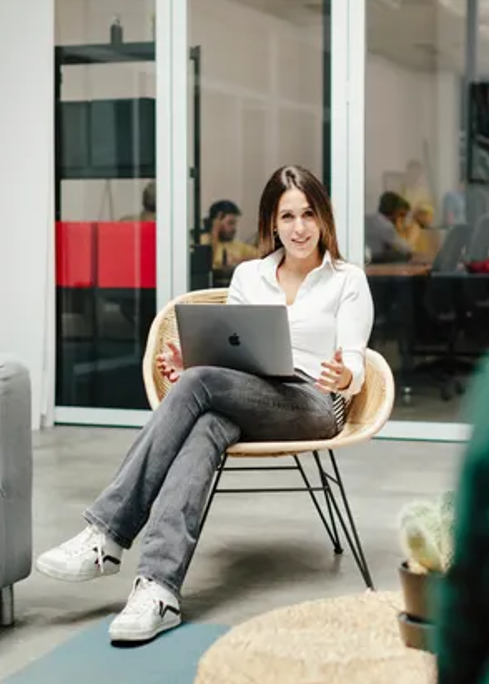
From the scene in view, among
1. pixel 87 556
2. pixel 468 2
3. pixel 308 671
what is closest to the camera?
pixel 308 671

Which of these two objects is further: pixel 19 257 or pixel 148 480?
pixel 19 257

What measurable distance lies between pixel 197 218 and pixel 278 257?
292 centimetres

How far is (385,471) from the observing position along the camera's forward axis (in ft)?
18.8

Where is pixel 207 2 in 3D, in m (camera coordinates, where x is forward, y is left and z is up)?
(7.03, 0.19, 1.74)

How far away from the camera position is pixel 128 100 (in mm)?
7089

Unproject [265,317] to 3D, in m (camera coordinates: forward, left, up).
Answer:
(3.64, -0.06, 0.07)

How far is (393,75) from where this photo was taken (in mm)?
6735

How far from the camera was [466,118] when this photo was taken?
664 centimetres

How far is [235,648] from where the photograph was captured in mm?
2191

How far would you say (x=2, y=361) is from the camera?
328 centimetres

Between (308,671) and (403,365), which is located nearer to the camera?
(308,671)

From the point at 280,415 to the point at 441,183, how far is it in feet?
10.8

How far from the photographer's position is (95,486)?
5326 millimetres

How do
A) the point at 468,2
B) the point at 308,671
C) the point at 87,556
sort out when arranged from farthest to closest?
the point at 468,2 → the point at 87,556 → the point at 308,671

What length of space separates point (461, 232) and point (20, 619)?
387cm

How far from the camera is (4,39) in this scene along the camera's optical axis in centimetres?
719

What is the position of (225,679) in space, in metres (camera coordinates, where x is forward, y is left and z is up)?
(2.09, 0.03, -0.52)

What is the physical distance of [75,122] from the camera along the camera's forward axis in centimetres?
718

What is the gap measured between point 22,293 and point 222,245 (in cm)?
109

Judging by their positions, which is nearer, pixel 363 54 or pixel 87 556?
pixel 87 556

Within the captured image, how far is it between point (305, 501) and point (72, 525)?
36.0 inches

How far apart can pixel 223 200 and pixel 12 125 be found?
1.19m
